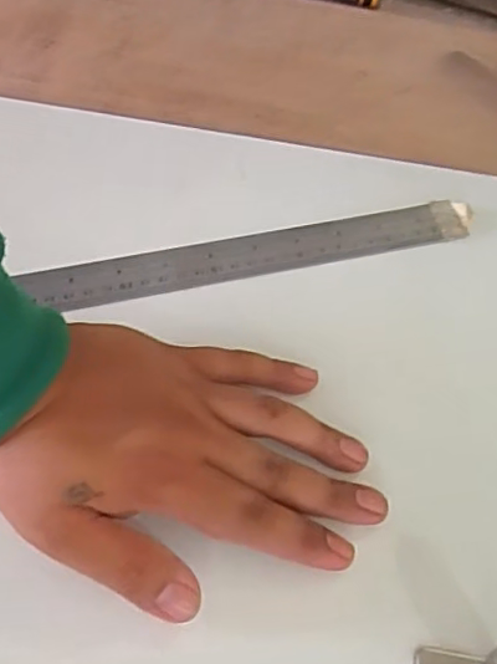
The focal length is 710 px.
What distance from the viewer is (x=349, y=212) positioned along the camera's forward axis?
1.377ft

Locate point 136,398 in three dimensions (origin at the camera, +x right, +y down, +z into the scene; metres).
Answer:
(-0.047, 0.027, 0.299)

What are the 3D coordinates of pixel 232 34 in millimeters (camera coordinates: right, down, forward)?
(-12, -226, 526)

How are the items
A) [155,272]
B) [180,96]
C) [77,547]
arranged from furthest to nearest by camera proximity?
[180,96]
[155,272]
[77,547]

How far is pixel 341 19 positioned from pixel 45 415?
0.427 m

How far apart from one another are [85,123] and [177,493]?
26.0cm

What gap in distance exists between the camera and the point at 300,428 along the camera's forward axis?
321 millimetres

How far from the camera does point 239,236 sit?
0.402 meters

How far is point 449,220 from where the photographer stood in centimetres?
42.3

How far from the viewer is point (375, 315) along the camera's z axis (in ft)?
1.267

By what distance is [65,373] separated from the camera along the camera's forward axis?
0.302 metres

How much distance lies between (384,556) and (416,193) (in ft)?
0.716

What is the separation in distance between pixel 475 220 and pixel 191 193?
0.170 m

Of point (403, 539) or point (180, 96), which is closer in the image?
point (403, 539)

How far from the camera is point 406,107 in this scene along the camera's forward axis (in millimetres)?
517

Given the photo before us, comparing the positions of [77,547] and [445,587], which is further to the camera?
[445,587]

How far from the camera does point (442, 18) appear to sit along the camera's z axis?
584mm

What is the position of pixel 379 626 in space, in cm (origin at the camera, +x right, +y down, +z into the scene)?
(5.4, 12.0, 30.5)

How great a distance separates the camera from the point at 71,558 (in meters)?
0.278

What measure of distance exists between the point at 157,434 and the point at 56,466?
41 mm

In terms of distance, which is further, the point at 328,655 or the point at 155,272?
the point at 155,272

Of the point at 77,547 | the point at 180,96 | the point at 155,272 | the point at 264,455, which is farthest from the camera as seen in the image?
the point at 180,96

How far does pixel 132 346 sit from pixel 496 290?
0.216m
